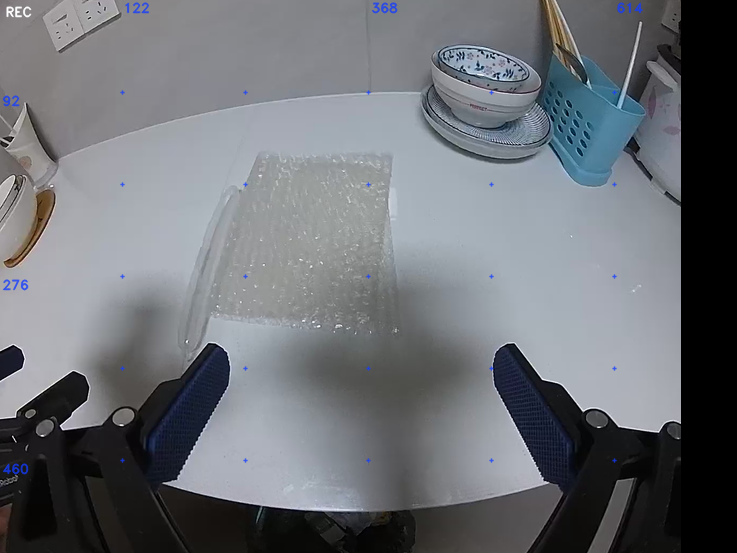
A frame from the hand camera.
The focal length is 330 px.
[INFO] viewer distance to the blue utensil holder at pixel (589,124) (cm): 28.8
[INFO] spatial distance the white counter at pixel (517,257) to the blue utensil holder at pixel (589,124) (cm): 20.8
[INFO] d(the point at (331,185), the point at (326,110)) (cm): 16.9
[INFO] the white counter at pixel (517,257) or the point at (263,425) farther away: white counter at pixel (517,257)
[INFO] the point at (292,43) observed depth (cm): 39.0
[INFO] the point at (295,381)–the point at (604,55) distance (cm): 66.2
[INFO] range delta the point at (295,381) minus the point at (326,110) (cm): -18.0
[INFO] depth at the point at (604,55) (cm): 31.9
